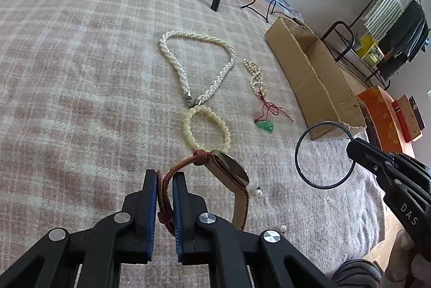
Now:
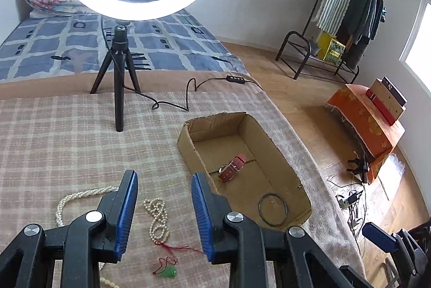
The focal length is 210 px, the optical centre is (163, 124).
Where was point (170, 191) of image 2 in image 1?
[263, 63]
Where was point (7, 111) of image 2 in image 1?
out of view
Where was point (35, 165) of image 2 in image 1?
[136, 5]
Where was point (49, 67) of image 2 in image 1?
out of view
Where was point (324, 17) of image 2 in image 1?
[373, 20]
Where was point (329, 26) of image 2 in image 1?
[375, 30]
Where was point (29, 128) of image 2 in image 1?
out of view
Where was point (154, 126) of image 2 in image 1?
[243, 19]
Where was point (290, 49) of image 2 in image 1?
[333, 38]
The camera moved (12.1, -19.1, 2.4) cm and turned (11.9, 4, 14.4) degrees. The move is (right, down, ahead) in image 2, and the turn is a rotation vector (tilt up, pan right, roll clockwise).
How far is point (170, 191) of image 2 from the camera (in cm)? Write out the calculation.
Same point in image 1: (263, 63)
Lens distortion: too large to triangulate
Depth ~ 34.7 cm
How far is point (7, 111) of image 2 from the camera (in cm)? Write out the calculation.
Same point in image 1: out of view, so can't triangulate
Depth ~ 38.9 cm
